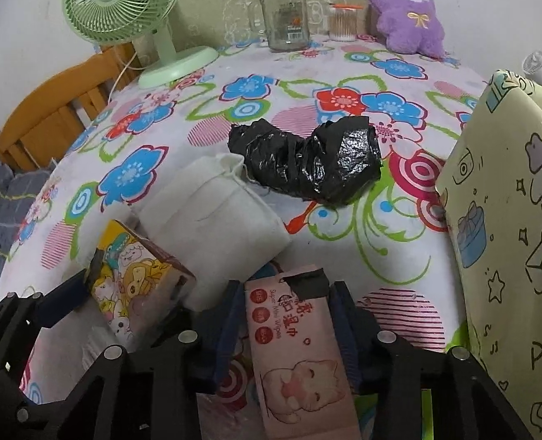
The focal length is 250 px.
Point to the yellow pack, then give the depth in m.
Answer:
(131, 284), 0.109 m

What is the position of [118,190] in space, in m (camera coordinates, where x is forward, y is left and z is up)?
(0.211, 0.146, 0.029)

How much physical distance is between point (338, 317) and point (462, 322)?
7.5 cm

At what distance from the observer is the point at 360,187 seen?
0.140m

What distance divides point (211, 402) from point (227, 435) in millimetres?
19

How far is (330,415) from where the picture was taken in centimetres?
8.1

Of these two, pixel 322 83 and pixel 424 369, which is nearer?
pixel 424 369

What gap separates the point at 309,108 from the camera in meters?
0.233

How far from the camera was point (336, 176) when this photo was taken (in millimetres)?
139

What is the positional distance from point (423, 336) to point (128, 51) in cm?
72.4

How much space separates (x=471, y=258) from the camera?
95mm

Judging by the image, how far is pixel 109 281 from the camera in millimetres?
120

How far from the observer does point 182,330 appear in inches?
4.51

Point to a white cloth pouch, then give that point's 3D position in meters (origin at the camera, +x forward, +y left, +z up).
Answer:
(214, 222), at (0.135, 0.031, -0.001)

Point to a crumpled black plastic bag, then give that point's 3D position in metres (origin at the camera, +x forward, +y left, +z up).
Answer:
(308, 160), at (0.151, -0.023, 0.036)

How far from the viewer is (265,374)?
9.7 cm

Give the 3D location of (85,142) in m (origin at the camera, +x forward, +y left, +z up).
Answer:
(0.313, 0.297, 0.124)

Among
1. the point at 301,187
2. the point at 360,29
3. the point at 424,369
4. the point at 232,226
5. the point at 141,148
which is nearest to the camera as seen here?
the point at 424,369

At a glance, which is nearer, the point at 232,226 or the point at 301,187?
the point at 232,226
